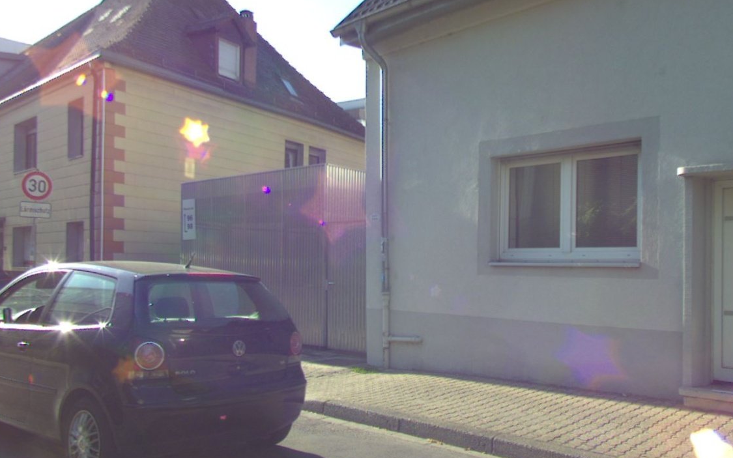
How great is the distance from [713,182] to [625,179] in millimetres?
1166

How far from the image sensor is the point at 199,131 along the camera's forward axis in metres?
18.1

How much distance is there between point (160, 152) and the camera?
1693 centimetres

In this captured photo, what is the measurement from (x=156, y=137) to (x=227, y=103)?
2.87 m

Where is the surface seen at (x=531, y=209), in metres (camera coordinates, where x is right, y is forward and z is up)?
(2.15, 8.42, 0.24)

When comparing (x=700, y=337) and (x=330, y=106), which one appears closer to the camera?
(x=700, y=337)

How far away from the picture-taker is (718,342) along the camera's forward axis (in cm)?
620

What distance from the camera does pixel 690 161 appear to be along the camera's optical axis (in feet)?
20.2

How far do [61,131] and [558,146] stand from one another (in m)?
13.8

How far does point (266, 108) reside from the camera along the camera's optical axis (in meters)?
20.5

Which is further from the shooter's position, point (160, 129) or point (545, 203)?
point (160, 129)

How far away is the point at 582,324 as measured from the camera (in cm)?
699

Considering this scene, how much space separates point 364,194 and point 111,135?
7.53 meters

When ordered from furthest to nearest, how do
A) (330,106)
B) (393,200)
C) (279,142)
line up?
(330,106)
(279,142)
(393,200)

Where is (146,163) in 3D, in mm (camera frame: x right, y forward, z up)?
(-5529, 16539, 1596)

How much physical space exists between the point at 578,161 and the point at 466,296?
2062 mm

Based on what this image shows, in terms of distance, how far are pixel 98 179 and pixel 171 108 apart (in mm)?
2939

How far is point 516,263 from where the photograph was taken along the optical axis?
7592mm

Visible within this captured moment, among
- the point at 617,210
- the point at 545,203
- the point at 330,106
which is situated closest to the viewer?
the point at 617,210

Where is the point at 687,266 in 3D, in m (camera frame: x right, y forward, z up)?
(3.07, 6.15, -0.35)

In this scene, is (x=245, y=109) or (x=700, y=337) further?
(x=245, y=109)

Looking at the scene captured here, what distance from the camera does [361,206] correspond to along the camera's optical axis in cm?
998

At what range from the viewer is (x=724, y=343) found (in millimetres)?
6198
